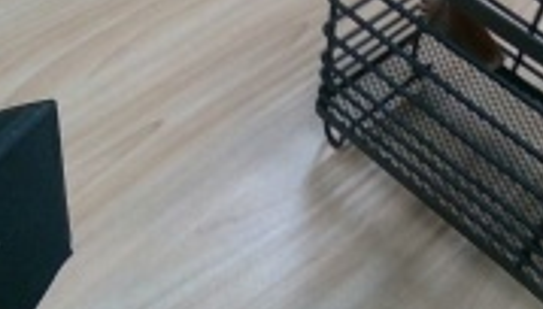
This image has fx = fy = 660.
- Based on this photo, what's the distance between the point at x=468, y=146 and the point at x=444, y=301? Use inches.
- 3 in
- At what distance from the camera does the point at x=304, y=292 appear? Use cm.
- 26 cm
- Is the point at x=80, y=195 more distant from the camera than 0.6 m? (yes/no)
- no
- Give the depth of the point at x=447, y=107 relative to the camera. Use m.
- 0.31 m
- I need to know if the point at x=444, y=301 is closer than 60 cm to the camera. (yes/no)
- yes
